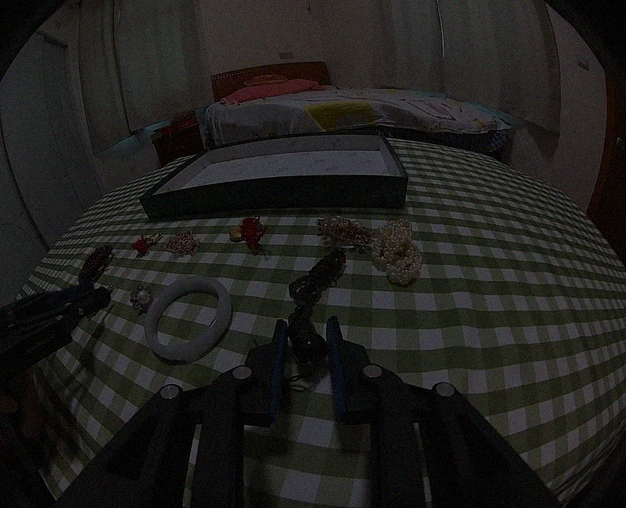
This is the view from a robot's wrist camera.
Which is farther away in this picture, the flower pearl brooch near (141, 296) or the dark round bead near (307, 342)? flower pearl brooch
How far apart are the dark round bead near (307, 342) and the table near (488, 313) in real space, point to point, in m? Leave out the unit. 0.124
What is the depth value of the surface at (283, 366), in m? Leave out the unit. 0.089
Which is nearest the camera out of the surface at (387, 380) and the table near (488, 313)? surface at (387, 380)
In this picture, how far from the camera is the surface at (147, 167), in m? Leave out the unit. 1.975
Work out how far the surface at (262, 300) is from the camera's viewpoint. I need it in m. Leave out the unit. 0.159
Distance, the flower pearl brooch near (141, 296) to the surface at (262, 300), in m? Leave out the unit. 0.100
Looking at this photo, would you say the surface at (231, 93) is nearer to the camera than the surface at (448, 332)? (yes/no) No.
